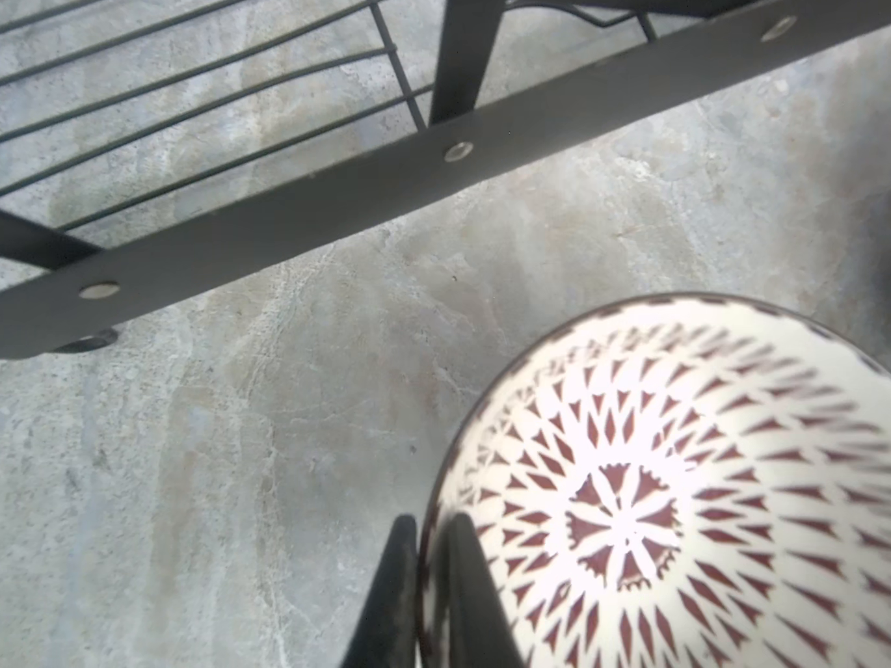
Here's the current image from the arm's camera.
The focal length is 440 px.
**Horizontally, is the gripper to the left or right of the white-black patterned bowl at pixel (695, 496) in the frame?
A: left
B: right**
A

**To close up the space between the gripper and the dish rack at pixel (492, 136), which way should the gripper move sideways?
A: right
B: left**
A

